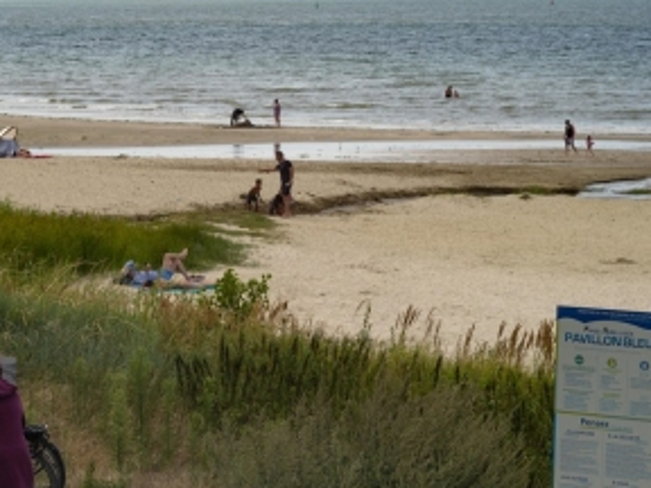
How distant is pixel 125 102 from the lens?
65369 millimetres

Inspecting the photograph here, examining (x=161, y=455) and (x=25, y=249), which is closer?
(x=161, y=455)

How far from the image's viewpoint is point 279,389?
10979 millimetres

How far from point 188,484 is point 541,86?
212 feet

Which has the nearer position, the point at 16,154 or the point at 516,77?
the point at 16,154

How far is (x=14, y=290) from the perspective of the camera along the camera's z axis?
14.6m

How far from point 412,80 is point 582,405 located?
72.1 metres

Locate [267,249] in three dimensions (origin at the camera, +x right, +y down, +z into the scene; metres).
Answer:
(-0.97, 0.10, 24.08)

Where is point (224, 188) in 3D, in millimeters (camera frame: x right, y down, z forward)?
(-2242, -1234, 31769)

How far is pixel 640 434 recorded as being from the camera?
252 inches

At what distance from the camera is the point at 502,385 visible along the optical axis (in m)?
11.1

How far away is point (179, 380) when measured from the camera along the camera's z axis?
11.0m

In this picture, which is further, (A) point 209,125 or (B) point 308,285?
(A) point 209,125

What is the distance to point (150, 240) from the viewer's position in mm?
22025

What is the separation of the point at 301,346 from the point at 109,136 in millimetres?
36288

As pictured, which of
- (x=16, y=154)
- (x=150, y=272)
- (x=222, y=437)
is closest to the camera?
(x=222, y=437)

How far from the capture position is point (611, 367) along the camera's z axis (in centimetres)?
643

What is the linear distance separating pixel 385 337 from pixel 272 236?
9.10m

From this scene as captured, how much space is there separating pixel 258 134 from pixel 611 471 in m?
42.8

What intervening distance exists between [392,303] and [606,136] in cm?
3086

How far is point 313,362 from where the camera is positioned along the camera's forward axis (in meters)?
11.3

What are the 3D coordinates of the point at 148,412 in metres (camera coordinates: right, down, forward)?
(-1.30, 1.23, 10.37)

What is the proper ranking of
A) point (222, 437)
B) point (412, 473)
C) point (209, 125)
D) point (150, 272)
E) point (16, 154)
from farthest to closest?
point (209, 125)
point (16, 154)
point (150, 272)
point (222, 437)
point (412, 473)
